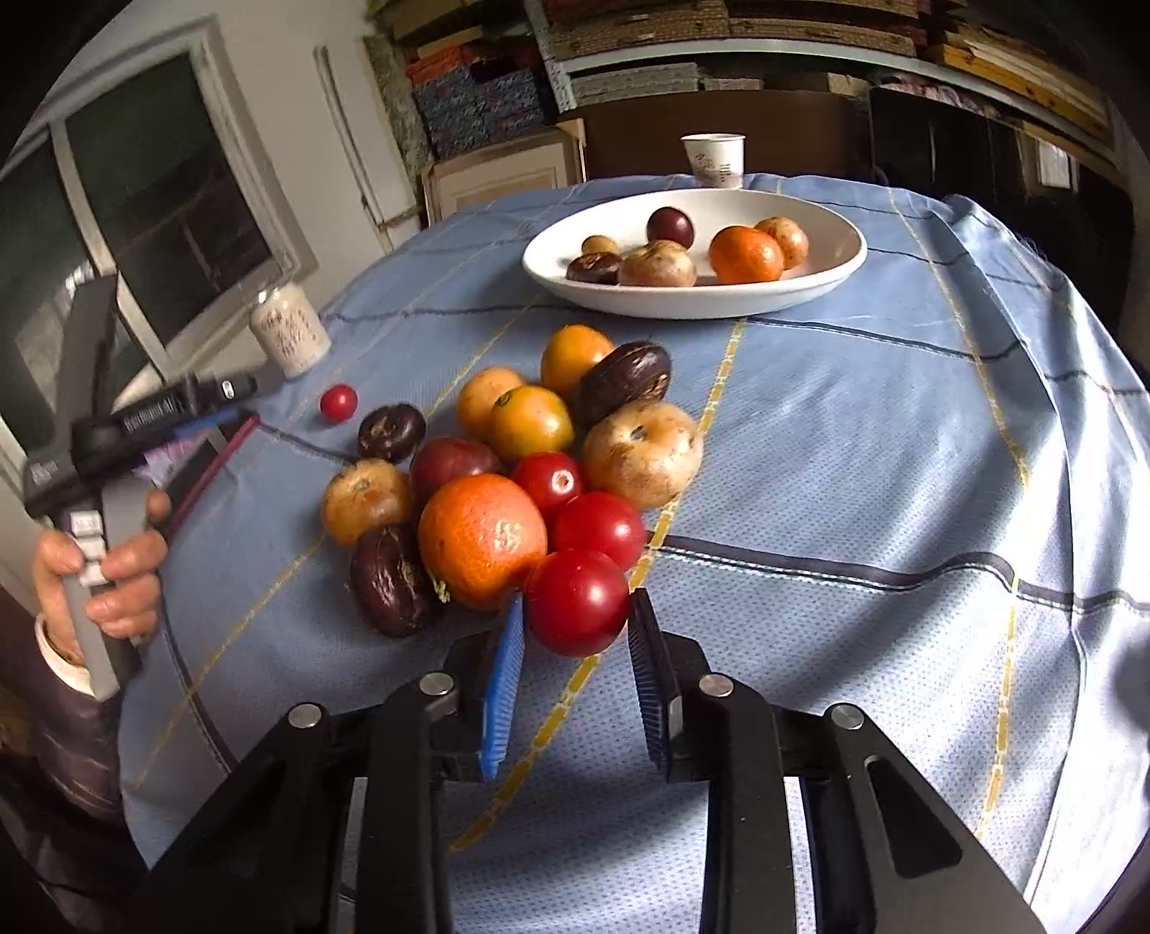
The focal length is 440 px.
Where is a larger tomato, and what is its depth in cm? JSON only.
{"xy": [576, 601], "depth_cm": 11.2}
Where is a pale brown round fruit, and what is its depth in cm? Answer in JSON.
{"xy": [645, 452], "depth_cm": 15.4}
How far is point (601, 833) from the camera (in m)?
0.090
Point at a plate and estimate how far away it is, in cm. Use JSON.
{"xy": [712, 209], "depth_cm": 35.0}
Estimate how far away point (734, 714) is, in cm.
6.6
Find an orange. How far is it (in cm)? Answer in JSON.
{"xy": [481, 530], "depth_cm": 13.1}
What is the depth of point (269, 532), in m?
0.220
